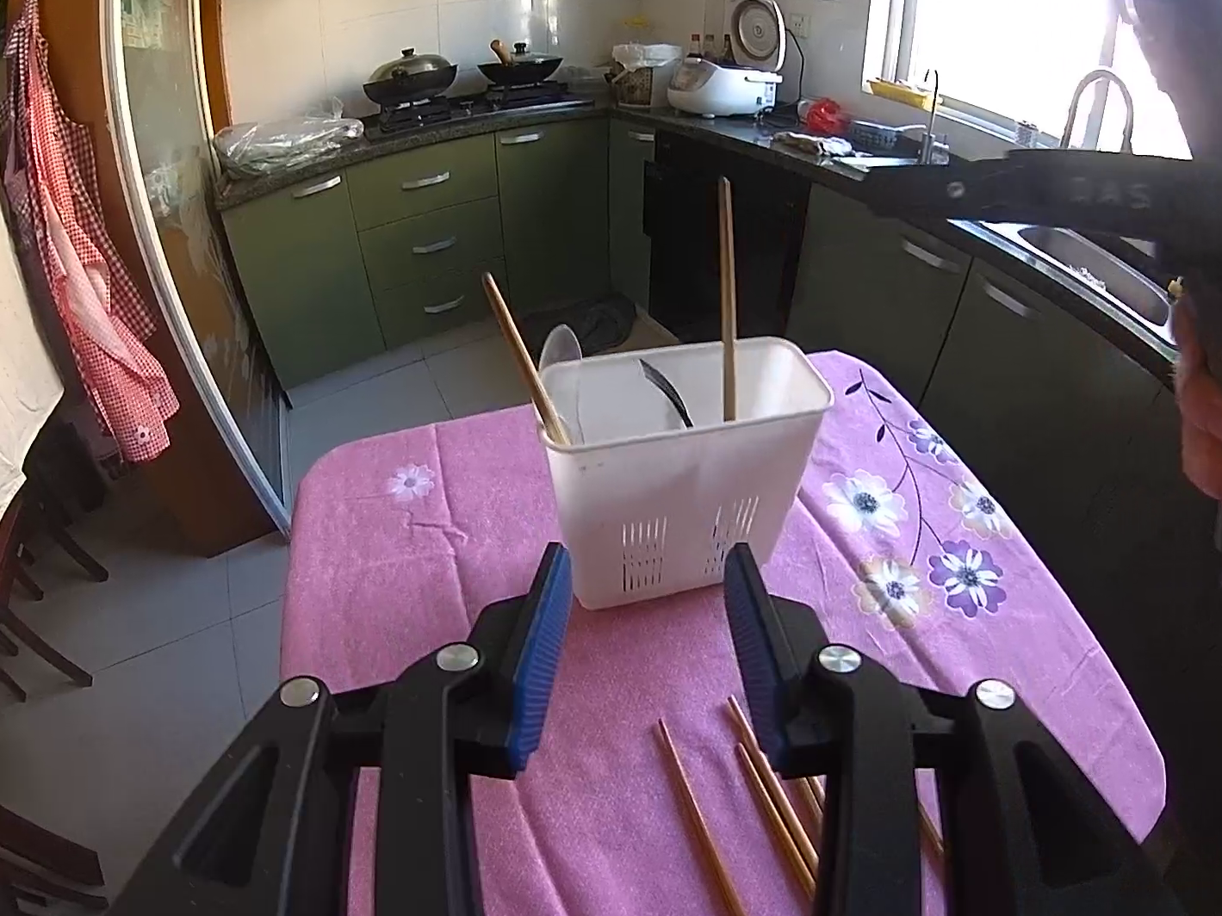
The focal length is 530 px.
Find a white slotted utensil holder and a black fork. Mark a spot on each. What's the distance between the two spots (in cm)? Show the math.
White slotted utensil holder: at (685, 486), depth ≈ 26.2 cm
Black fork: at (665, 391), depth ≈ 28.5 cm
Gap across the image ≈ 5.0 cm
Depth gap = 28.5 - 26.2 = 2.3 cm
Straight-line distance = sqrt(gap across the image^2 + depth gap^2) = sqrt(5.0^2 + 2.3^2) = 5.5 cm
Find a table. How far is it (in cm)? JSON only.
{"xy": [411, 554], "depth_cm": 36.1}
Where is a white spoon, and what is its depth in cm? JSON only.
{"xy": [560, 347], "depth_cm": 25.3}
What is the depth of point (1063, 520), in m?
0.75
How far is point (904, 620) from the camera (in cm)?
32.7
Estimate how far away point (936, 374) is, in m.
0.93
